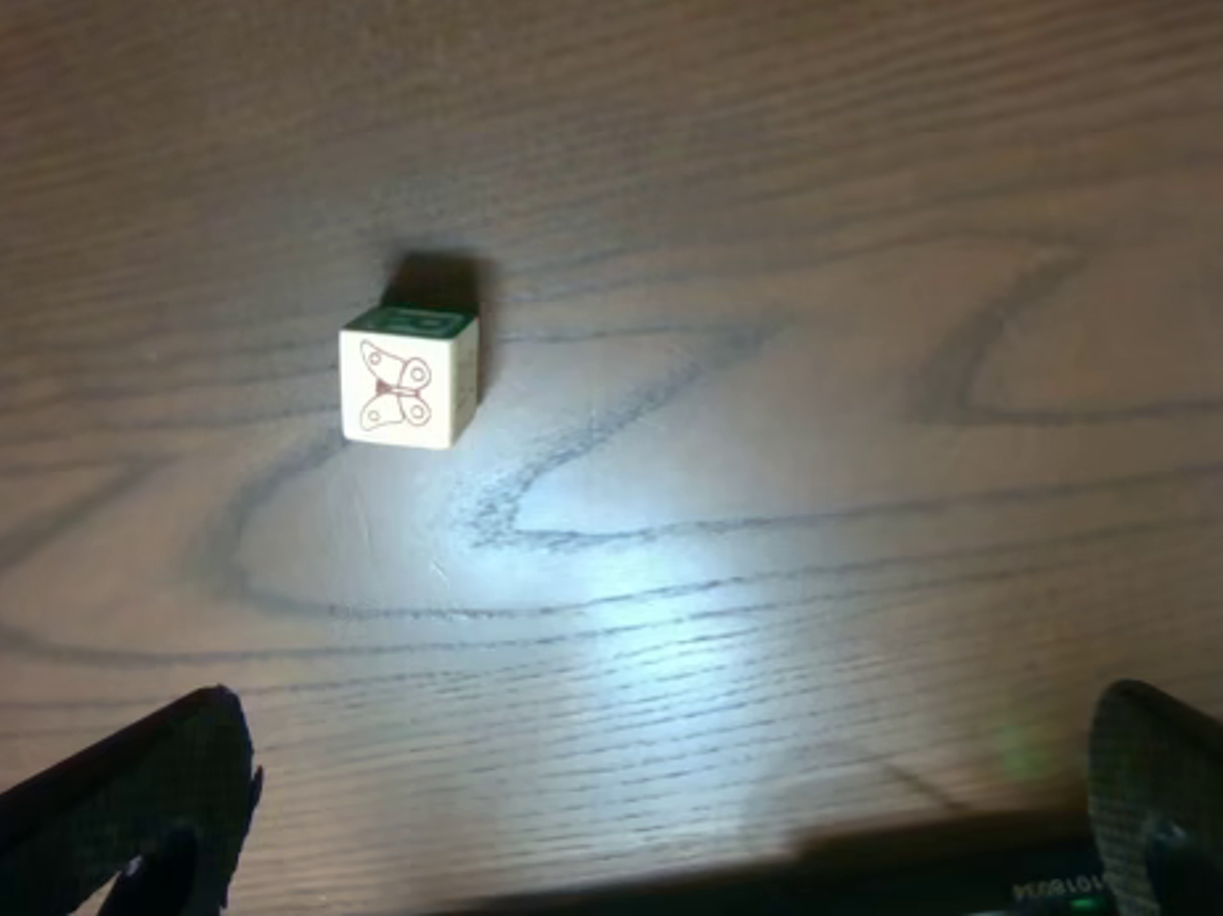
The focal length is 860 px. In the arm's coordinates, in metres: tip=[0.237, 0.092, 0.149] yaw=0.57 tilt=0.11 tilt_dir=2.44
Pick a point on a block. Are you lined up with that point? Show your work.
Block: at (408, 345)
Going straight down, the gripper lands at: (677, 373)
Gap right in the picture: about -0.068 m
Gap up in the picture: about 0.014 m
Picture right, in the arm's axes = (cos(yaw), sin(yaw)) = (cos(0.57), sin(0.57)) = (0.842, 0.540)
Picture up, in the arm's axes = (-sin(yaw), cos(yaw)) = (-0.540, 0.842)
Move = gap right * picture right + gap up * picture up = -0.068 * (0.842, 0.540) + 0.014 * (-0.540, 0.842) = (-0.065, -0.025) m
Goal = tip + move = (0.237, 0.092) + (-0.065, -0.025) = (0.172, 0.067) m
Length of the move = sqrt((-0.065)^2 + (-0.025)^2) = 0.070 m
Lined up (within 0.02 m)? 0.070 >= 0.02, so no
